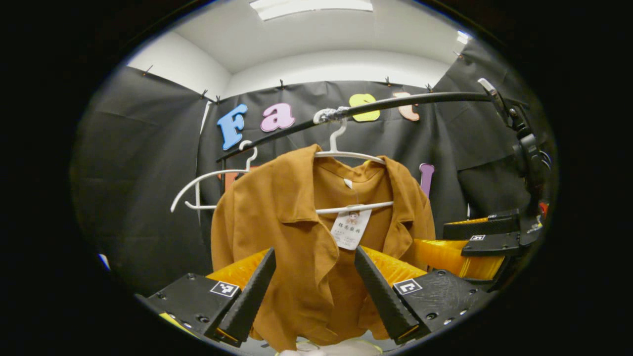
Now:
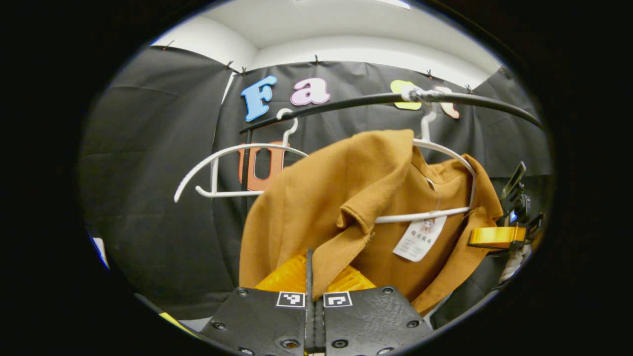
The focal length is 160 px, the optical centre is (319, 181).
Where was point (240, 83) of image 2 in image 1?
[215, 112]
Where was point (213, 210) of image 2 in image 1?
[202, 230]
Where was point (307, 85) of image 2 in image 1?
[274, 111]
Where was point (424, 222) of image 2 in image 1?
[349, 215]
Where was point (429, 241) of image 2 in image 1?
[358, 231]
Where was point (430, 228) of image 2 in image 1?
[356, 220]
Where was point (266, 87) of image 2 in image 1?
[238, 116]
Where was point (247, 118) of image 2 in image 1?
[224, 147]
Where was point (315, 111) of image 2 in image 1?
[264, 141]
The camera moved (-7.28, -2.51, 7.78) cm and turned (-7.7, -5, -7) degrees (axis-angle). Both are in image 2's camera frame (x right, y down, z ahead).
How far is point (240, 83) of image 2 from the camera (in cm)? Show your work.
Same point in image 1: (215, 112)
Lens distortion: too large to triangulate
Estimated depth ≈ 80.5 cm
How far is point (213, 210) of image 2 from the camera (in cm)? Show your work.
Same point in image 1: (202, 230)
Lens distortion: too large to triangulate
Estimated depth ≈ 79.3 cm
